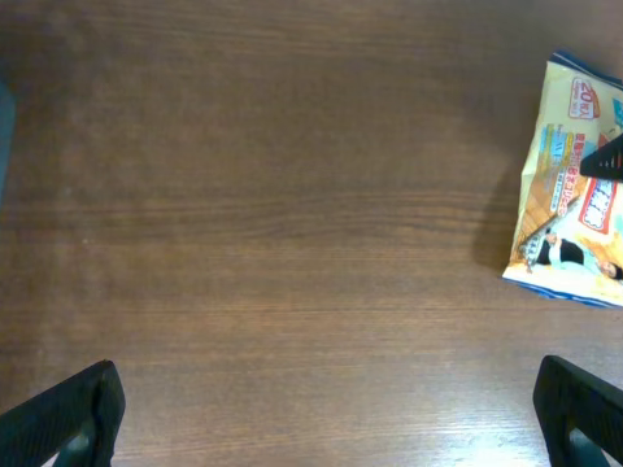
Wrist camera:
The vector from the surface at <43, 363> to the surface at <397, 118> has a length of 0.36 metres.
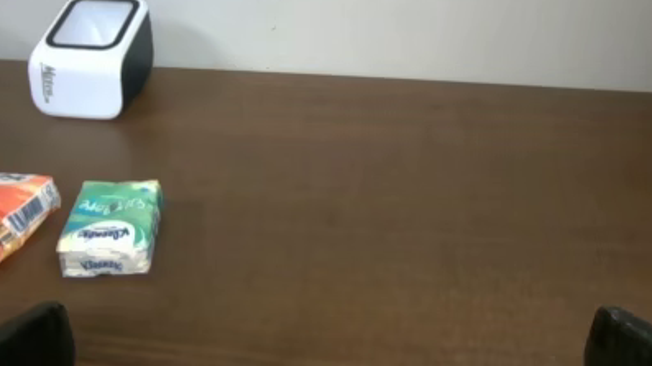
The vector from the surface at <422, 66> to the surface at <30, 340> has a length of 0.58 metres.
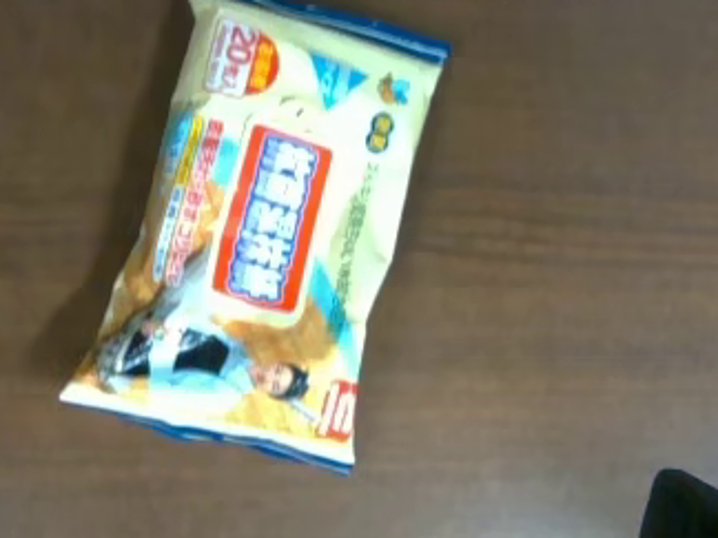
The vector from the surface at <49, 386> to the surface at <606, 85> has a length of 0.34 metres.
